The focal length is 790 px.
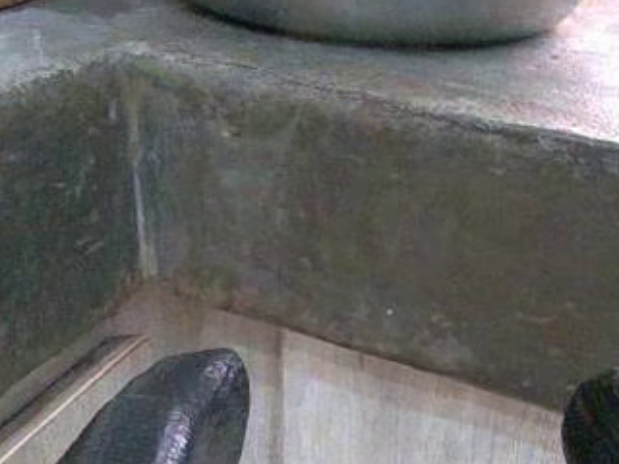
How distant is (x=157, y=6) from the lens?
0.273m

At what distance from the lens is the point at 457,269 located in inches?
8.06

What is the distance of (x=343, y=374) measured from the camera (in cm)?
26.8

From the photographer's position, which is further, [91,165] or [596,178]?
[91,165]

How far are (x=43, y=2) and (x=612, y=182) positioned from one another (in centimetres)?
19.1

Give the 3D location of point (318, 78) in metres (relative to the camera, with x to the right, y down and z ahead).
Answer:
(0.002, -0.039, 0.210)

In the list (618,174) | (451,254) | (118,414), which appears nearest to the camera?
(118,414)

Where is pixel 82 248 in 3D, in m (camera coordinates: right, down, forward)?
(-0.064, 0.005, 0.226)

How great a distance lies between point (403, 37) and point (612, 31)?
0.089 meters

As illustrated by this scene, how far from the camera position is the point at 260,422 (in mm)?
299

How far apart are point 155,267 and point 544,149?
0.425 feet

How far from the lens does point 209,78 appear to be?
216 millimetres

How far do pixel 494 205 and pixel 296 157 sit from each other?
5.4 centimetres

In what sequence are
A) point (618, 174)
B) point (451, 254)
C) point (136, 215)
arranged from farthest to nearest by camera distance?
point (136, 215) → point (451, 254) → point (618, 174)

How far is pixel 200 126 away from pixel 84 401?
0.094 m

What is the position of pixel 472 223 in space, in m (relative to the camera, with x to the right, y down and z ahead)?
(0.041, -0.002, 0.197)

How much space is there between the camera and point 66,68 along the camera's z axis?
20.9 cm

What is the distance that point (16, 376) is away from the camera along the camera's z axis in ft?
0.702

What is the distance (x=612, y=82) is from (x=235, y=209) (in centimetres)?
11.1

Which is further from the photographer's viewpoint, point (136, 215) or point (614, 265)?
point (136, 215)

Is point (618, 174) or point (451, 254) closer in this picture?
point (618, 174)

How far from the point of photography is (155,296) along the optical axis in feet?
0.854

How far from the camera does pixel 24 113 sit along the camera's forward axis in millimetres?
194
